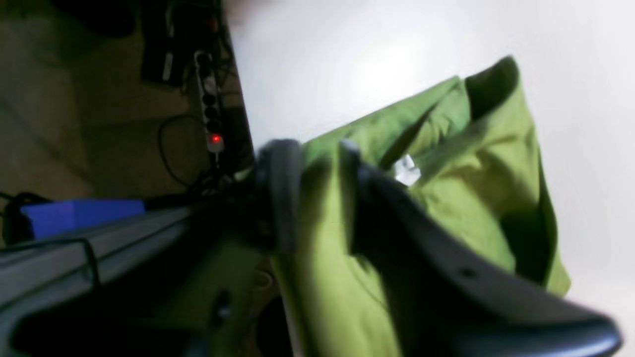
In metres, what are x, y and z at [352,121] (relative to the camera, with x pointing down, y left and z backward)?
(-0.043, -0.025, -0.201)

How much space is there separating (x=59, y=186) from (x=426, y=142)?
1.07m

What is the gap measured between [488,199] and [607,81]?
20.3 centimetres

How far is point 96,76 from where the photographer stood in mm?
847

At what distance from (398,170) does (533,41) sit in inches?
7.60

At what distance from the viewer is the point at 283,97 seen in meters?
0.19

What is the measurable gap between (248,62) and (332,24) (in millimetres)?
69

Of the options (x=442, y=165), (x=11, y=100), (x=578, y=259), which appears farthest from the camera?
(x=11, y=100)

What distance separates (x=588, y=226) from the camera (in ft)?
0.81

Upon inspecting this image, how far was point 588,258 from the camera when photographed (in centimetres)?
24.5

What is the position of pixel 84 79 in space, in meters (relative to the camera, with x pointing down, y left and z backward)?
(-0.313, 0.731, -0.841)

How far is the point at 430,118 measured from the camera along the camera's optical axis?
17.9 cm

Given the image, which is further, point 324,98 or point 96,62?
point 96,62

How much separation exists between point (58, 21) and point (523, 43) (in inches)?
47.89

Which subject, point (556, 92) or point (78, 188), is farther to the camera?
point (78, 188)

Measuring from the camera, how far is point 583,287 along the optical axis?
0.24 meters

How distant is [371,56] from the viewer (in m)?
0.21

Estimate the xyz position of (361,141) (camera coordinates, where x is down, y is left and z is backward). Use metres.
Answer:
(-0.025, -0.029, -0.183)

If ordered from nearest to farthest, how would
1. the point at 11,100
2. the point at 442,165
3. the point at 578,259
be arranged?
the point at 442,165, the point at 578,259, the point at 11,100

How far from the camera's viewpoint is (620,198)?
25.6cm

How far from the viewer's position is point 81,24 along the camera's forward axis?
0.84m

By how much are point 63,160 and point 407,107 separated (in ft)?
3.44
